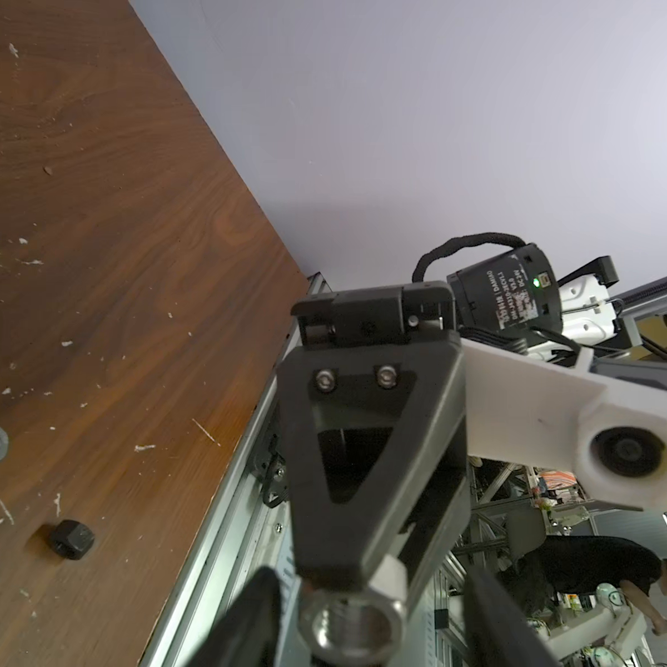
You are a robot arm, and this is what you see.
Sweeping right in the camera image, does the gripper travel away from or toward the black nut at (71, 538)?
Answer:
away from
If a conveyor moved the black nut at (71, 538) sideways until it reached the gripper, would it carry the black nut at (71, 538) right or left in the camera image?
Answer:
right
